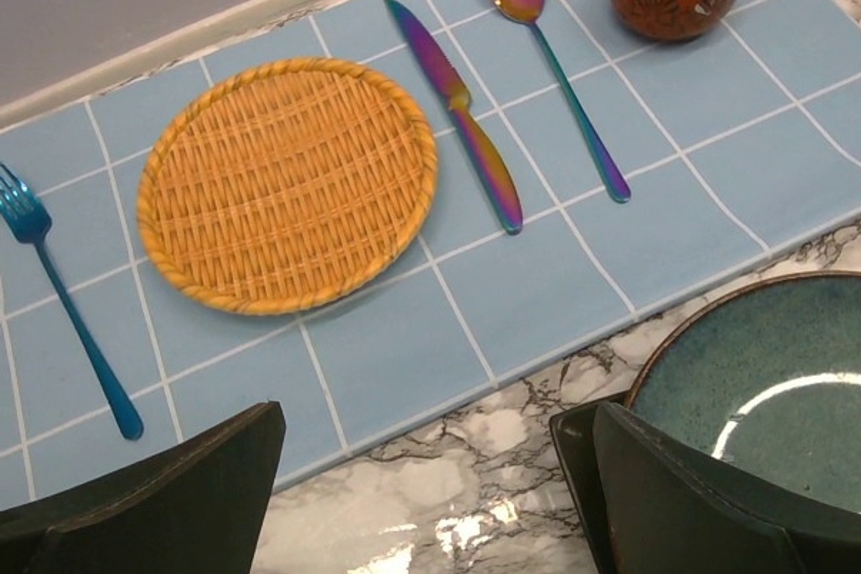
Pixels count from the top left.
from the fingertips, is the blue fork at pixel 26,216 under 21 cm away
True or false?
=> False
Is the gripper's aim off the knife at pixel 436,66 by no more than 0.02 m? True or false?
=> False
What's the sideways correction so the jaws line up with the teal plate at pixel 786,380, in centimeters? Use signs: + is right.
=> 15.7
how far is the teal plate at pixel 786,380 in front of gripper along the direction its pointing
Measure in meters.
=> 0.072
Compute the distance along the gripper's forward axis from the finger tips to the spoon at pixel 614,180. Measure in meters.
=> 0.207
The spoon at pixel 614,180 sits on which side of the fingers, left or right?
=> right
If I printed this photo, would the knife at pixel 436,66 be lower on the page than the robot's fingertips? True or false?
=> False
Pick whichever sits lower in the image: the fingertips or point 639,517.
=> Point 639,517
